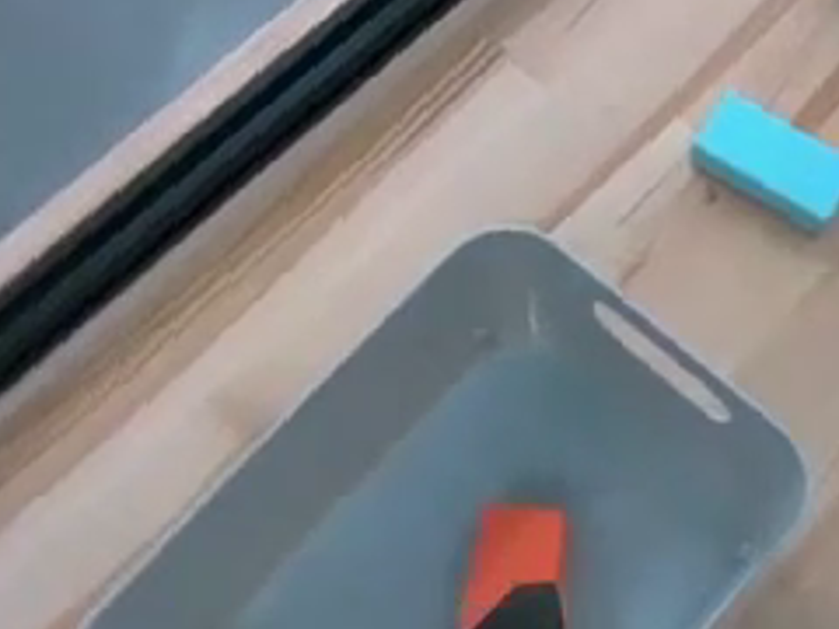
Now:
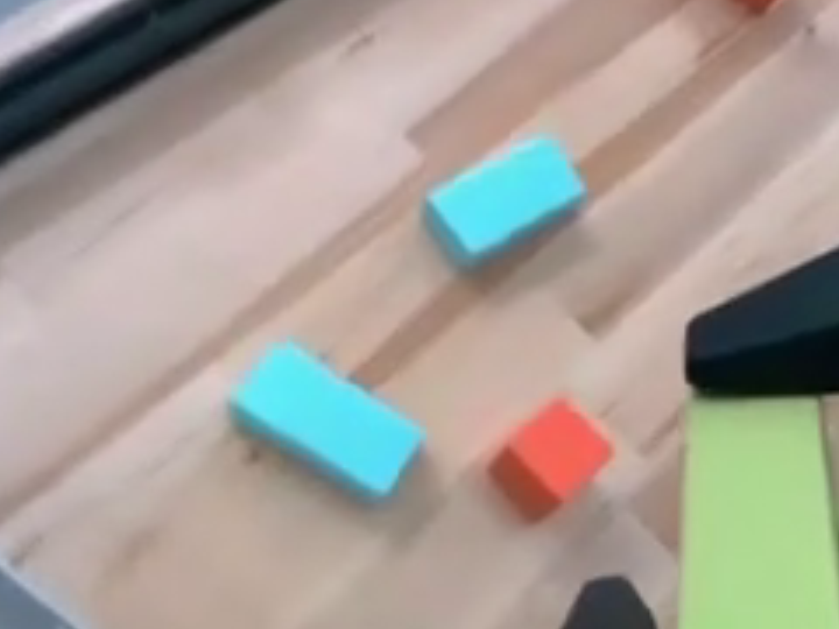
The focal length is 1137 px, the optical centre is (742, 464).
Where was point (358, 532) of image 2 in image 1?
[801, 262]
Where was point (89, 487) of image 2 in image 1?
[591, 223]
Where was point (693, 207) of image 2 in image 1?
out of view
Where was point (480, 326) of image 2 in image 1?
out of view
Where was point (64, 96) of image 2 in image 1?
out of view
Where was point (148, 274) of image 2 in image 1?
[620, 45]
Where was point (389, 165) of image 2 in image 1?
out of view
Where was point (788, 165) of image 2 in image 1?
out of view
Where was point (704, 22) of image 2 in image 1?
out of view
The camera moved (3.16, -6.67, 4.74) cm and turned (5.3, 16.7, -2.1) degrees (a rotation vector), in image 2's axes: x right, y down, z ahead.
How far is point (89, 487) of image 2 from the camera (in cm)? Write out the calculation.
In image 1: (591, 223)
Lens distortion: small
Without the rotation = (591, 223) rotated by (-5.3, -16.7, 2.1) degrees = (243, 304)
Disparity in y = 304 - 487 = -183 px
Pixels from centre = 304 - 464 = -160 px
Depth = (focal length * move down - pixels from centre * move ahead) / disparity = (1137 * (-6.67) - (-160) * 4.74) / (-183) = (-7583.79 - (-758.4)) / (-183) = -6825.39 / (-183) = 37.3 cm
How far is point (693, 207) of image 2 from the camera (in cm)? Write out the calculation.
In image 1: out of view, so can't triangulate
Depth by eye ≈ 49.9 cm
